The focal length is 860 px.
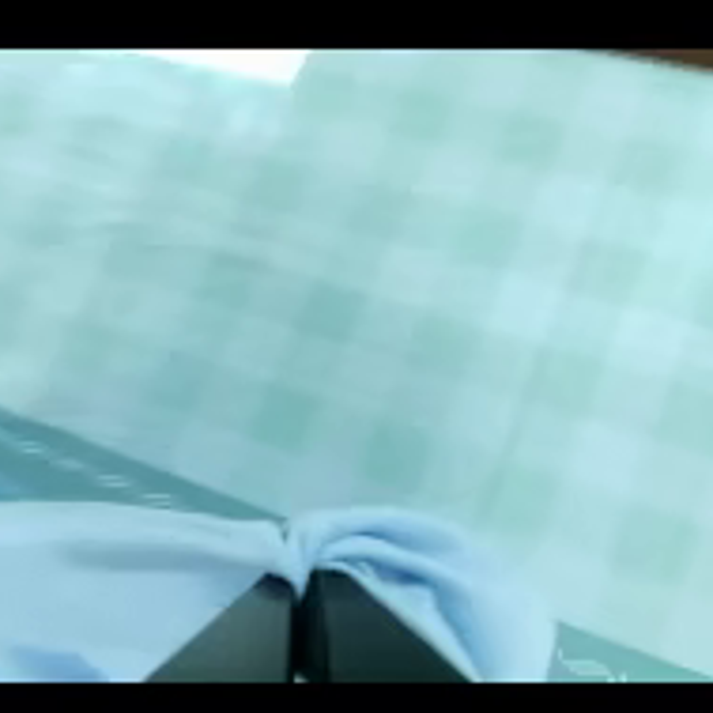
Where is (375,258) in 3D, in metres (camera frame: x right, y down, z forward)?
(0.013, -0.067, 0.602)

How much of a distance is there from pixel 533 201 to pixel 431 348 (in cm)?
12.4

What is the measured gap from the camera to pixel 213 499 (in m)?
0.556

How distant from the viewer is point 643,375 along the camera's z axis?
54.3 centimetres

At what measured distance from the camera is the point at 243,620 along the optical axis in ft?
0.497

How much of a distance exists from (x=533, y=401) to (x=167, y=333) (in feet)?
0.830

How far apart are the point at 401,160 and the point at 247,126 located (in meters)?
0.123

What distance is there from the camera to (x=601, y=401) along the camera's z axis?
54.0 centimetres

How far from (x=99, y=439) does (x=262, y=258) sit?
17.0 cm

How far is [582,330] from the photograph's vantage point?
561mm

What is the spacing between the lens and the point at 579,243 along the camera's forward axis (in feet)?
1.915

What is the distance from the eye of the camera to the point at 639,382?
1.775 feet

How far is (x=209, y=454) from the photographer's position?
0.566 m

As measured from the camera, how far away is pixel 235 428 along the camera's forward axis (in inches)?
22.43

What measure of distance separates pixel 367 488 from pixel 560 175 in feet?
0.821

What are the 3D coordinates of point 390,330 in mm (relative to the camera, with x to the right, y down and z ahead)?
(22, -17, 580)

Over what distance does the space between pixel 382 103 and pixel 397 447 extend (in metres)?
0.262

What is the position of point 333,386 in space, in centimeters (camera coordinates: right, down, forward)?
(-1.5, 2.0, 57.0)
